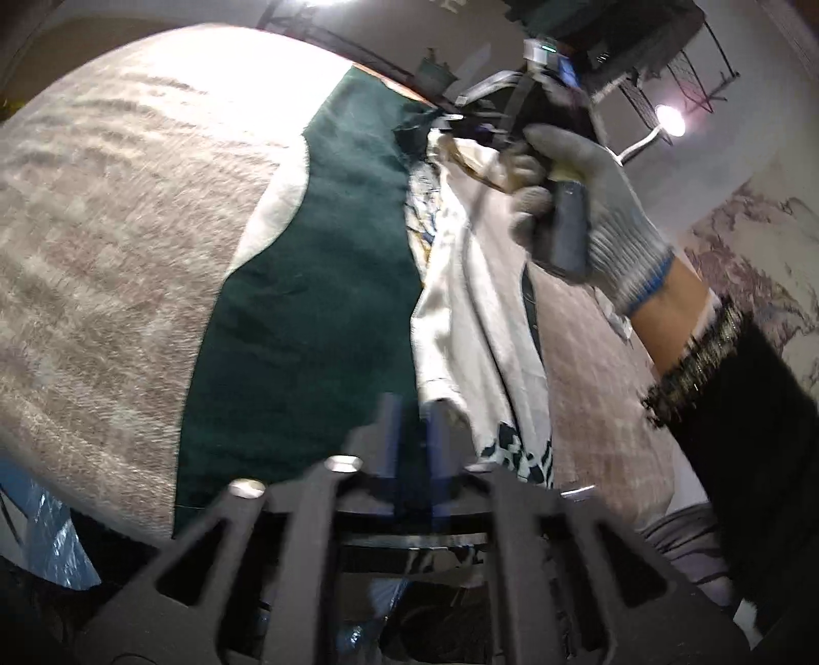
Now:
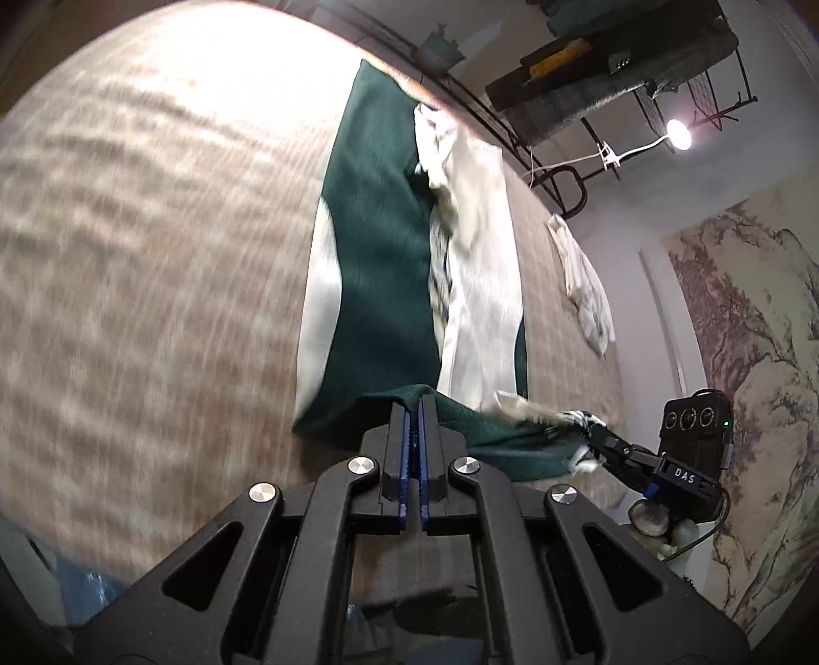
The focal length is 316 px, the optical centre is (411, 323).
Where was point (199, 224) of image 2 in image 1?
[189, 147]
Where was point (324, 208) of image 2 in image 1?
[303, 140]
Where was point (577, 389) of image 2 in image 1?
[604, 361]
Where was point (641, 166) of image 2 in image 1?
[645, 170]
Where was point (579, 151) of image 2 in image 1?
hidden
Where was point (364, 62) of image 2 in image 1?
[354, 67]
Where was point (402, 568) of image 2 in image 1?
hidden
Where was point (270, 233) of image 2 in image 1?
[250, 155]
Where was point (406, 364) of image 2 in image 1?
[379, 269]
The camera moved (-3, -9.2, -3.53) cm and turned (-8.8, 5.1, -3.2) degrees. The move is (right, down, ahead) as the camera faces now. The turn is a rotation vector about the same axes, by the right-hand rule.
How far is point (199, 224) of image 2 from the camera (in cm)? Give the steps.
In image 1: (189, 147)
Lens distortion: too large to triangulate
Depth: about 15.2 cm
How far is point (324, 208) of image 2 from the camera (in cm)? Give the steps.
In image 1: (303, 140)
Lens distortion: too large to triangulate
Depth: about 21.0 cm
